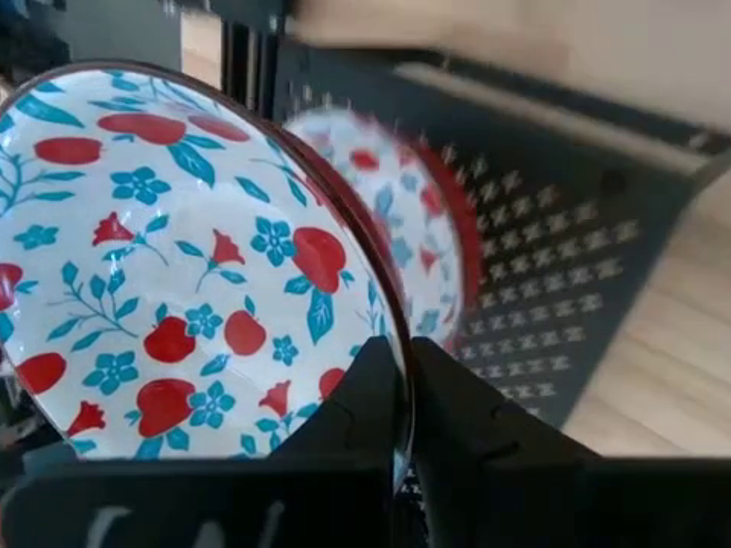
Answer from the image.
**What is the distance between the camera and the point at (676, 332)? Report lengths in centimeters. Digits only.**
29.7

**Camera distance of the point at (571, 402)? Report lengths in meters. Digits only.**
0.206

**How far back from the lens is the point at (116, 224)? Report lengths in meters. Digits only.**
0.146

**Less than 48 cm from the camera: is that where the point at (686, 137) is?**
Yes.

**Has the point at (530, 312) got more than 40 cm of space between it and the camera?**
No.

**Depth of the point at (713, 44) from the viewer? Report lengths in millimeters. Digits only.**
248

